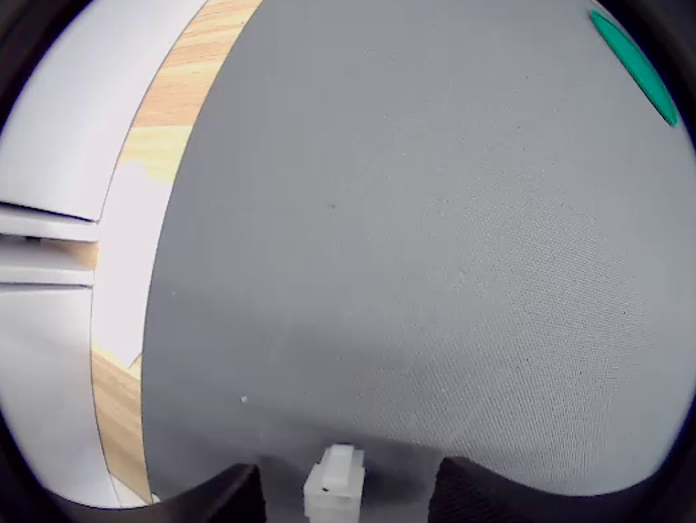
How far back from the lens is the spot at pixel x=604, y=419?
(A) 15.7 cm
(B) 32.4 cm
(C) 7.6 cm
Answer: (C)
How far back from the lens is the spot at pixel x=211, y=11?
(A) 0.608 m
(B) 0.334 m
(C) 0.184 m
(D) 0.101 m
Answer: (D)
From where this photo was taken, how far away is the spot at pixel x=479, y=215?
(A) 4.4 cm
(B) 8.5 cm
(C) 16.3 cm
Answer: (B)
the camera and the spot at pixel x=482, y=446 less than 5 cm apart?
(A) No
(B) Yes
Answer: (A)
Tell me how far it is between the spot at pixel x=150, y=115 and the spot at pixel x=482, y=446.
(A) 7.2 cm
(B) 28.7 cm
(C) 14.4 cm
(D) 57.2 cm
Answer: (C)
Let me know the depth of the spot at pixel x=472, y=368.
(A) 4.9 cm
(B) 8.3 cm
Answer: (B)
